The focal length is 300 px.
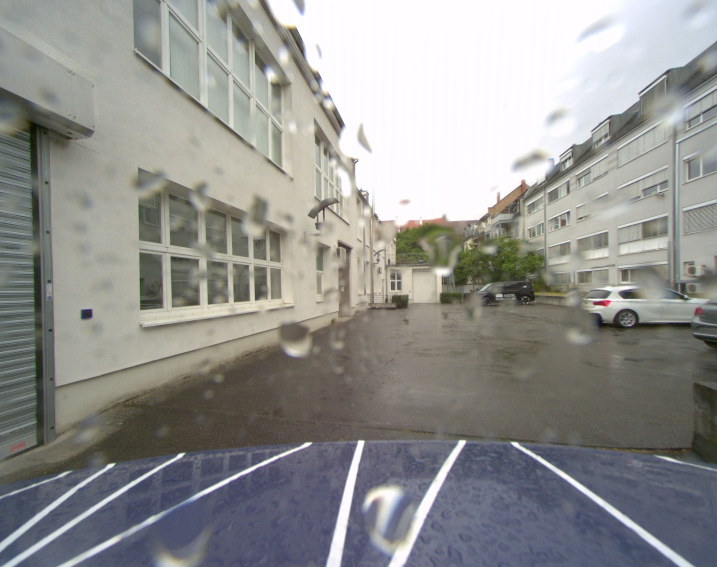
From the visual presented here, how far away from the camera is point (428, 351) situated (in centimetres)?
731

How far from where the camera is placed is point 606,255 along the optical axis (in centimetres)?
2475

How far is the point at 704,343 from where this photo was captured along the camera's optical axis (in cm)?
617

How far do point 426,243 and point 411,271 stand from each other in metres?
32.7

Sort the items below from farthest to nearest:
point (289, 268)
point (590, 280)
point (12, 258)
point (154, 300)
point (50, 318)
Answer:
point (590, 280), point (289, 268), point (154, 300), point (50, 318), point (12, 258)

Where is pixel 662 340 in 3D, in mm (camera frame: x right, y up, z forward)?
(10116, -1901, 9785)

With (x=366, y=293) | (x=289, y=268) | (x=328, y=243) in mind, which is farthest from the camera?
(x=366, y=293)

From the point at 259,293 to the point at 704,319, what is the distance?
11.3m

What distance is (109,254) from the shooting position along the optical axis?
12.3 feet

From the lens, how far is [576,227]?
2870 cm

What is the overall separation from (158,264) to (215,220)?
1899 mm

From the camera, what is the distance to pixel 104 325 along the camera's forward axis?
11.9ft

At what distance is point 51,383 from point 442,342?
7858mm

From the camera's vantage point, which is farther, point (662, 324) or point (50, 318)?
point (662, 324)

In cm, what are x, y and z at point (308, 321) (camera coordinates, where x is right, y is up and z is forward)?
(-161, -123, 966)

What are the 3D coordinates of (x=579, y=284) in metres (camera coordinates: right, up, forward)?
(21.06, -0.12, 28.31)

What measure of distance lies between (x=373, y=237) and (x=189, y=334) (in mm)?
21904

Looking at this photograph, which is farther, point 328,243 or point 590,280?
point 590,280

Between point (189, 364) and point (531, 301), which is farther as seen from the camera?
point (531, 301)

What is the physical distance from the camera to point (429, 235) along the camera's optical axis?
61.2 m

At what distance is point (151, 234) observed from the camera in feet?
15.7

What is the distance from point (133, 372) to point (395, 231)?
2870 inches

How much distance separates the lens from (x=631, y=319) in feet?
32.7
